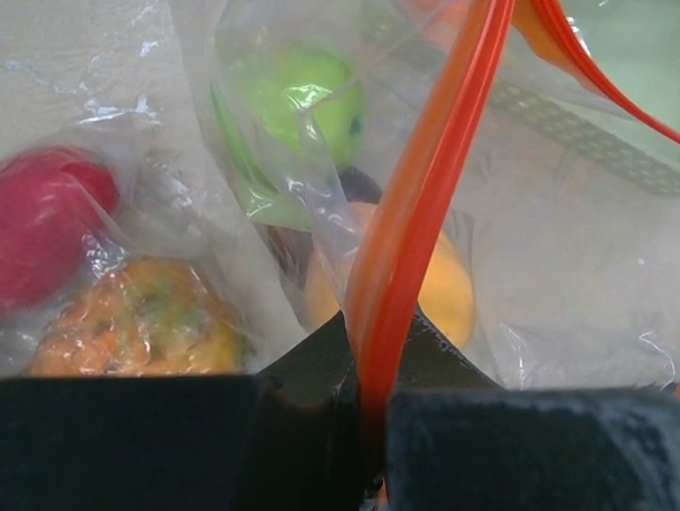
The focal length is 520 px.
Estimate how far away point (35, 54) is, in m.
0.318
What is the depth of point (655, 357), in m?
0.409
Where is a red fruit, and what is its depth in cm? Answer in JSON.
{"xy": [45, 198], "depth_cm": 24.5}
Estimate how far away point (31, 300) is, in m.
0.242
